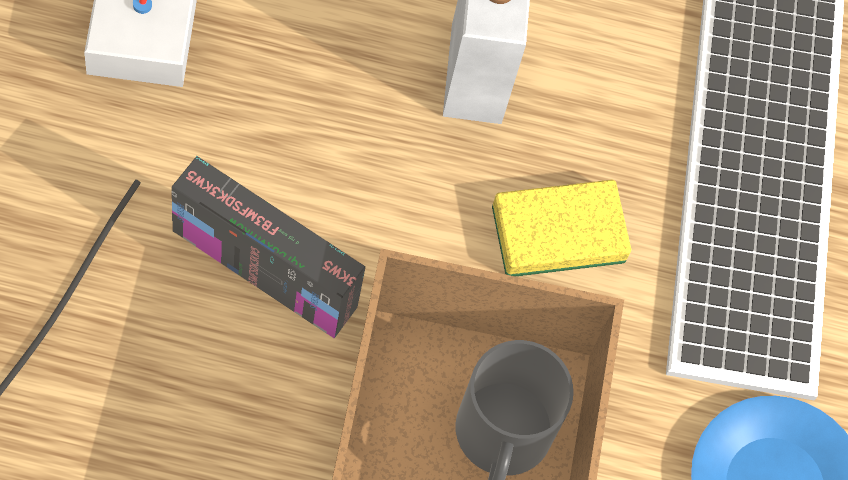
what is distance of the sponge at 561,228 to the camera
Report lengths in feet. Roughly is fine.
6 ft
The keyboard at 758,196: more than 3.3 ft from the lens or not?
Yes
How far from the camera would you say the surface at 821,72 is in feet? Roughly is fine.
6 ft
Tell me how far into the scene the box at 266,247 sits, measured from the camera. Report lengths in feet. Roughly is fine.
5 ft
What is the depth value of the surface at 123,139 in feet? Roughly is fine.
6 ft
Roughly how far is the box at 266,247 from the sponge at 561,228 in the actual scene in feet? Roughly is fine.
1 ft
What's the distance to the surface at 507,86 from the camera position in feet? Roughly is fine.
6 ft
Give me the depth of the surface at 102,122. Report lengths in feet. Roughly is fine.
6 ft
